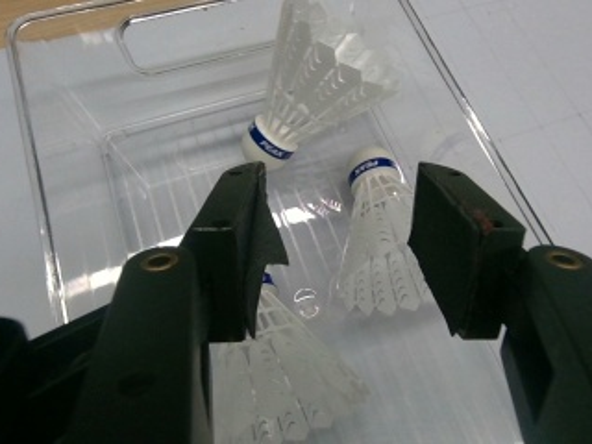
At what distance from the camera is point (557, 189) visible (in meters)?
0.22

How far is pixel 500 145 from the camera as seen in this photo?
0.762 ft

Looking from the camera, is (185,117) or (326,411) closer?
(326,411)

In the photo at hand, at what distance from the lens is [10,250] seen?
0.667 feet

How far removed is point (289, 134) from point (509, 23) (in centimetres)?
19.4

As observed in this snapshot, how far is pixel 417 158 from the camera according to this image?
0.23m

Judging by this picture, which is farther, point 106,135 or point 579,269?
point 106,135

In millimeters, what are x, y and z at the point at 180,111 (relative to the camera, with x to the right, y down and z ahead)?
(-66, -63, 235)

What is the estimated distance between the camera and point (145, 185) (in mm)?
218

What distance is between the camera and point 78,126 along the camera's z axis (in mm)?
230

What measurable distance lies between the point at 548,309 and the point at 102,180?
21.5 cm

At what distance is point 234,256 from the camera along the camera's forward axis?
8.2cm

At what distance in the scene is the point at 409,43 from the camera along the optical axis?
259 millimetres

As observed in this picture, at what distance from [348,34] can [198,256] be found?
0.13 metres

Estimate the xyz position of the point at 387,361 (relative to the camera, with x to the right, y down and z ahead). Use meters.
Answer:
(0.043, 0.066, 0.186)

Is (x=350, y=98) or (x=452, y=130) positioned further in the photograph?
(x=452, y=130)
